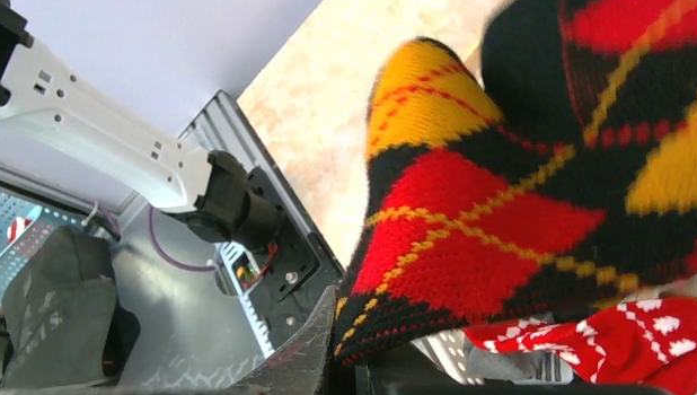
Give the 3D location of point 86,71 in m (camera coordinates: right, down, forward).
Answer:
(-0.370, -0.177, 0.712)

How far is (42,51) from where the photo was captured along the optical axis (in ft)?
1.20

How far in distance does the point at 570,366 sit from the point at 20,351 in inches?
28.51

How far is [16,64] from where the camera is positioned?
349 millimetres

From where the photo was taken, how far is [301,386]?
0.244 feet

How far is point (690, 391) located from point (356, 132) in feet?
1.44

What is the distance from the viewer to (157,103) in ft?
2.60

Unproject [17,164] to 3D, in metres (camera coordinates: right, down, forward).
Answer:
(-0.489, -0.048, 0.740)

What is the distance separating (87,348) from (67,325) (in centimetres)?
5.7

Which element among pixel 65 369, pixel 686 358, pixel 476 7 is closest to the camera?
pixel 686 358

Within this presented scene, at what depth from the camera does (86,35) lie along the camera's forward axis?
68.6 cm

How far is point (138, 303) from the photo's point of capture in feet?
2.39

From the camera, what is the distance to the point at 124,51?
72.2 centimetres

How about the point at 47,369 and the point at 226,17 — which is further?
the point at 226,17

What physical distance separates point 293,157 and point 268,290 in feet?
0.60

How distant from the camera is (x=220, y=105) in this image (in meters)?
0.81

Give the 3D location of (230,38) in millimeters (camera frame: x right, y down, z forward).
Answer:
(-183, -246, 785)

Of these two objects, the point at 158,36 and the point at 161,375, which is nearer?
the point at 161,375

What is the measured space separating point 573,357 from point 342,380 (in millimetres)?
287

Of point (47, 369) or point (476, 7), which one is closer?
point (476, 7)

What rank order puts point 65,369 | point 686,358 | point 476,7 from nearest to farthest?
point 686,358 → point 476,7 → point 65,369

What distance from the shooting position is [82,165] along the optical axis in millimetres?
791

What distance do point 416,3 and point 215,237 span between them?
1.257ft
